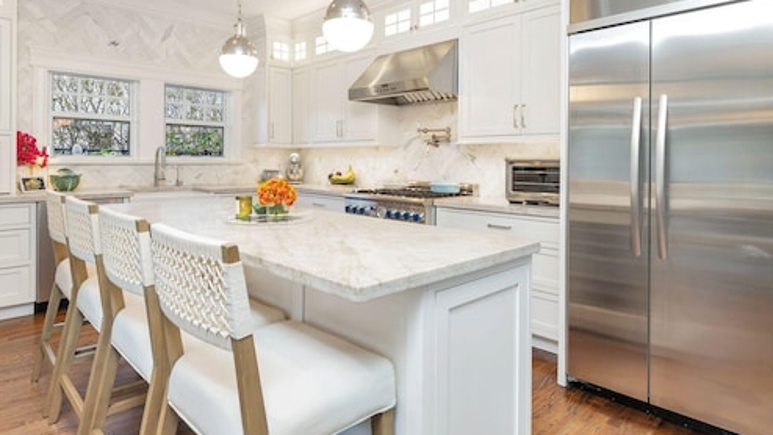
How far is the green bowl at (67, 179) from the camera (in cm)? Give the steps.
Endpoints: (49, 178), (81, 178)
Physical span: about 26.3 cm
Span in the image = 81 - 49 = 32 px
Focal length: about 490 px
Depth = focal length * physical span / span in the image = 490 * 26.3 / 32 = 402.7 cm
